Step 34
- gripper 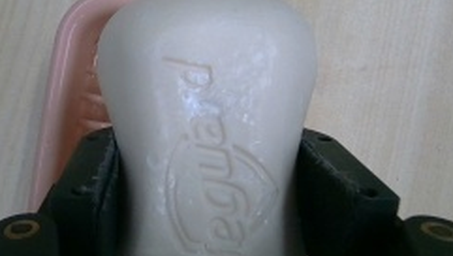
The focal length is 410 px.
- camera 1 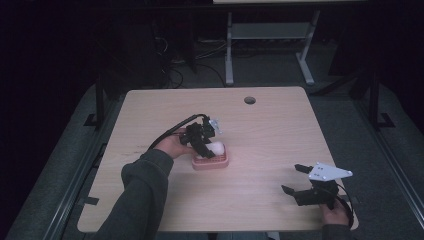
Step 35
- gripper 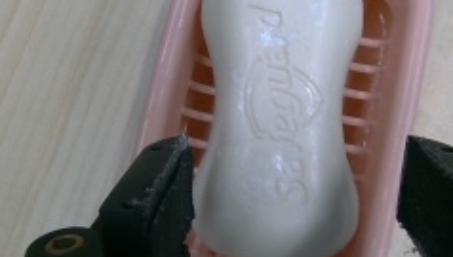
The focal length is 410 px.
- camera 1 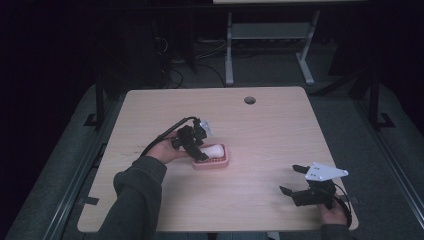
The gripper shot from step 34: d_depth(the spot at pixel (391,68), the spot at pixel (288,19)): 9.5 cm
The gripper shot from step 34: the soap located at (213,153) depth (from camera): 7.4 cm
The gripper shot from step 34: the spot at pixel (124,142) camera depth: 7.9 cm
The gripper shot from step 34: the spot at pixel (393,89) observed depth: 17.9 cm
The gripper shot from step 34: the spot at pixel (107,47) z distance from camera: 8.0 cm
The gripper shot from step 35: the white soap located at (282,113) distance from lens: 11.5 cm
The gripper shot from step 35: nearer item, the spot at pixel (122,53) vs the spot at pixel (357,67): the spot at pixel (357,67)
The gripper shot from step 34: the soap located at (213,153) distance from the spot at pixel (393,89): 12.8 cm
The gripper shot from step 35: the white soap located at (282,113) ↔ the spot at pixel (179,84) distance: 4.3 cm
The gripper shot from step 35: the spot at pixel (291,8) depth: 11.8 cm
